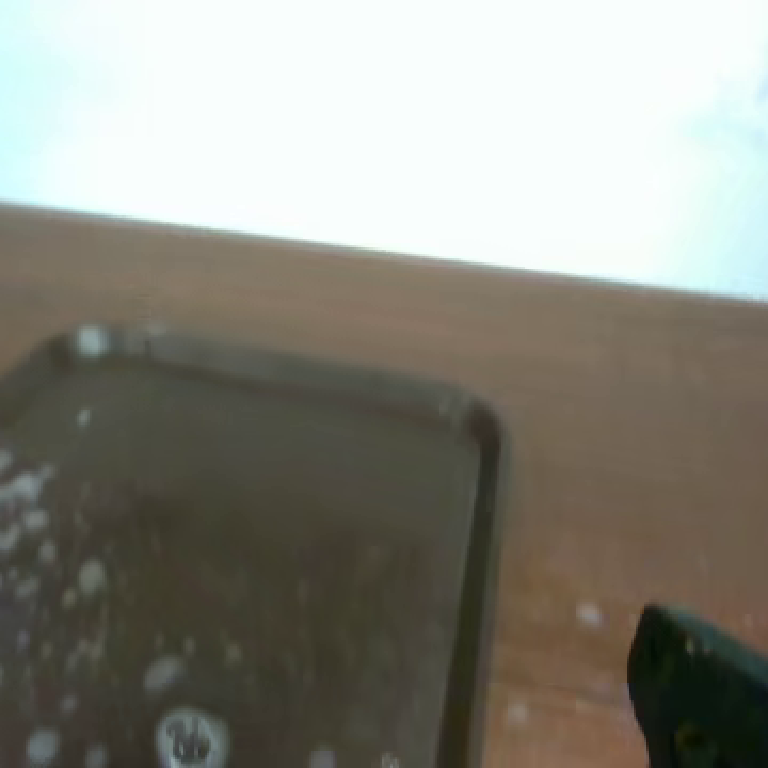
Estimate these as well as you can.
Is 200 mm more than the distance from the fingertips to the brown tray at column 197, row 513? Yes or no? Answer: No
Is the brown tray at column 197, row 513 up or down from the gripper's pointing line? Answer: Down
